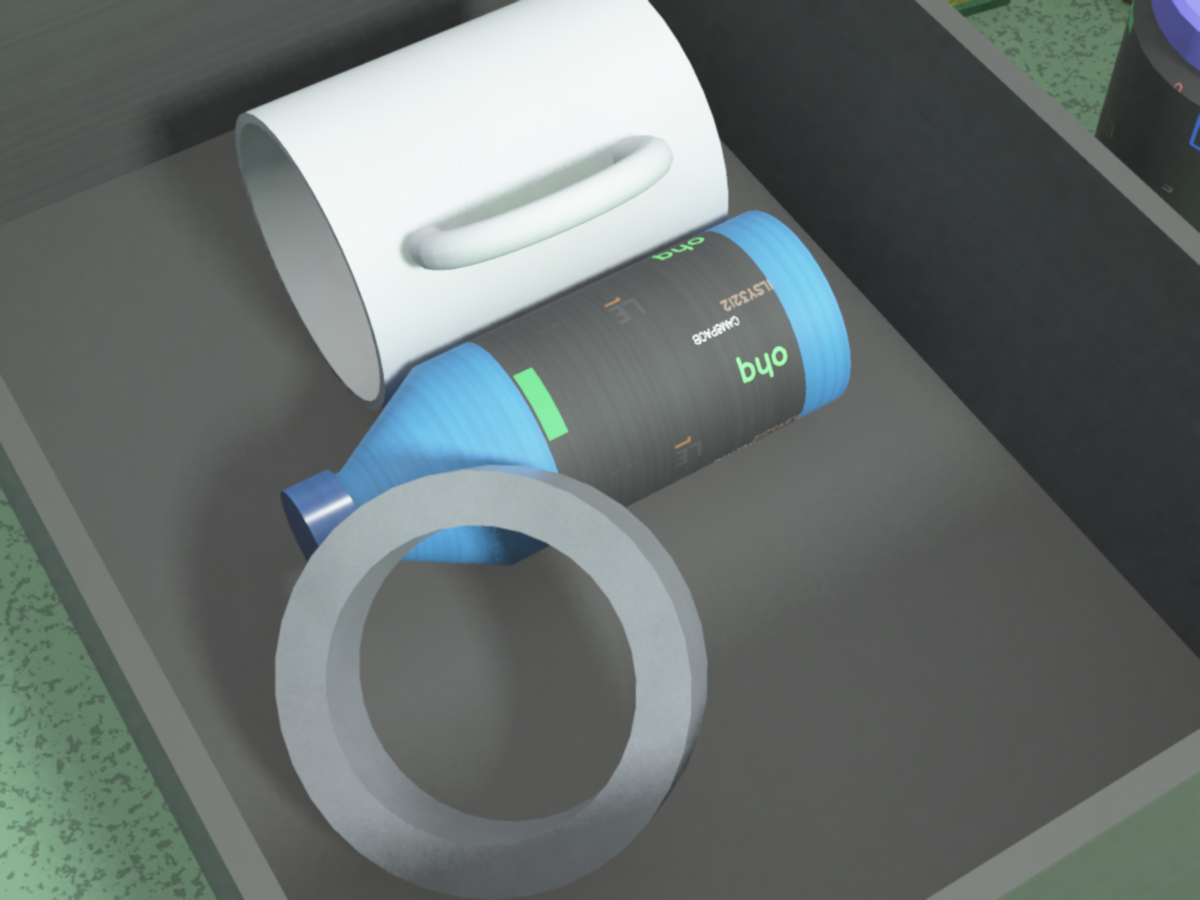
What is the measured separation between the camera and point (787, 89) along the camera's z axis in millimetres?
569

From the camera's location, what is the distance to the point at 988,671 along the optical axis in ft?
1.66

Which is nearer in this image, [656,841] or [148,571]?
[656,841]

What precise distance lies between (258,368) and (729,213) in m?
0.16

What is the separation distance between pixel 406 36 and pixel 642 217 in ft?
0.52

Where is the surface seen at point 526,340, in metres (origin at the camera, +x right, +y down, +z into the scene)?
(-0.019, -0.029, 0.497)

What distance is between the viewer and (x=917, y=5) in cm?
48.9

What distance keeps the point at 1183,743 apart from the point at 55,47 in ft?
1.26

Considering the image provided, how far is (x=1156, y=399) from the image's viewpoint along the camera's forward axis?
0.47m

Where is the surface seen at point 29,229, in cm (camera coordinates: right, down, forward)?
(-18.1, -7.0, 60.1)

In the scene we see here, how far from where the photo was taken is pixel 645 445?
19.60 inches

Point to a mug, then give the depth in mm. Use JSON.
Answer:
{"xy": [471, 161], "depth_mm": 500}

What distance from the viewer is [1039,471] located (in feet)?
1.76

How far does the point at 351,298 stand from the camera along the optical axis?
575mm

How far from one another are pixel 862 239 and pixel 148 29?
0.745 feet

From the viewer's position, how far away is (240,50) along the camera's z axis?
604 mm

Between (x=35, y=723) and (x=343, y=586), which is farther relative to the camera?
(x=35, y=723)
